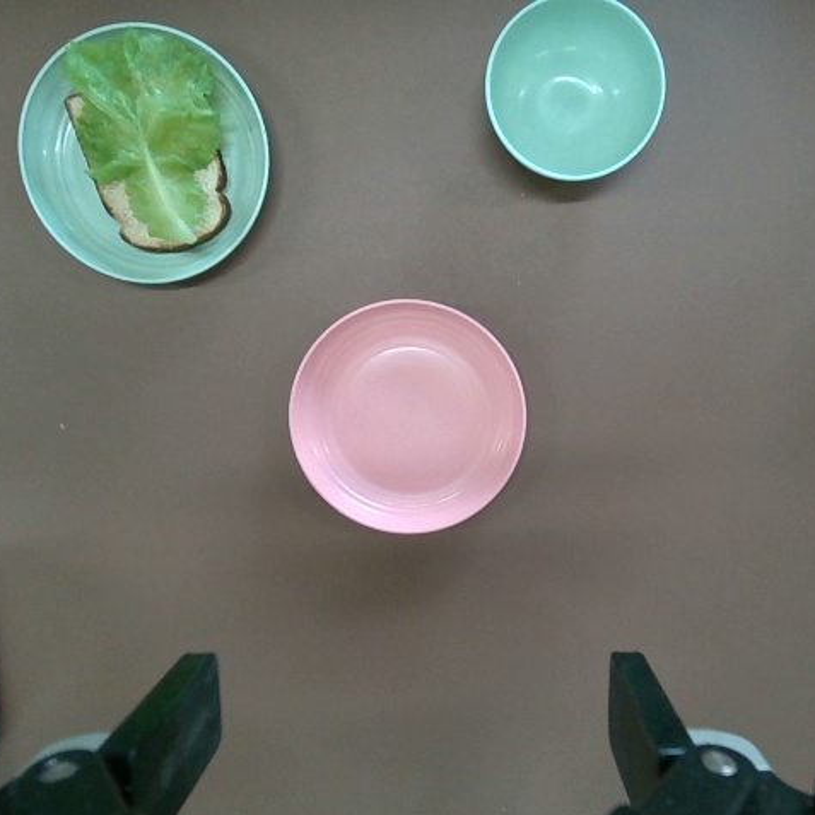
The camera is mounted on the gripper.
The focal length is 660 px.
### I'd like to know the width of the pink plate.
7.8 inches

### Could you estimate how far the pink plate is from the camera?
22.6 inches

